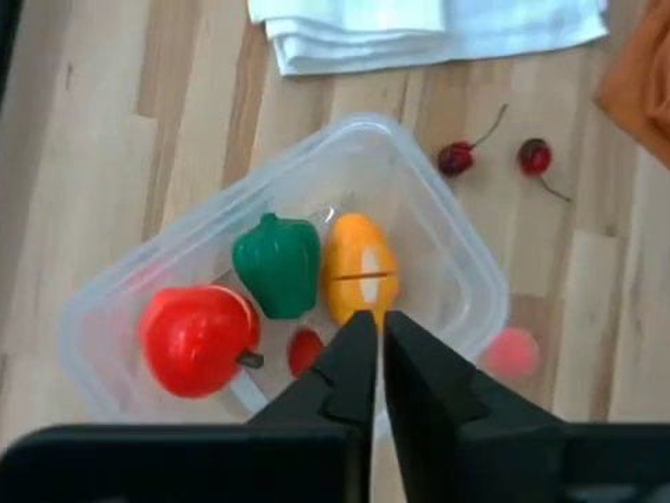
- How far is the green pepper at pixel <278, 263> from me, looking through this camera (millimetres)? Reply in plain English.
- Along the camera's viewing axis, the green pepper at pixel <278, 263> is 232 millimetres out.
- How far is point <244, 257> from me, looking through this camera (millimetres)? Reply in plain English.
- Along the camera's viewing axis, point <244, 257> is 236 millimetres out.
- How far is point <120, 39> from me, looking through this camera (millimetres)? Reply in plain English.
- Along the camera's viewing axis, point <120, 39> is 270 millimetres out.
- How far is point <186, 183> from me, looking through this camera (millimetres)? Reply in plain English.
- Along the camera's viewing axis, point <186, 183> is 272 millimetres out.
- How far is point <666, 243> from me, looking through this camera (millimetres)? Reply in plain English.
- Along the camera's viewing axis, point <666, 243> is 318 millimetres out.
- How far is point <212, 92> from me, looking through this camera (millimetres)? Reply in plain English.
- Along the camera's viewing axis, point <212, 92> is 276 millimetres out.
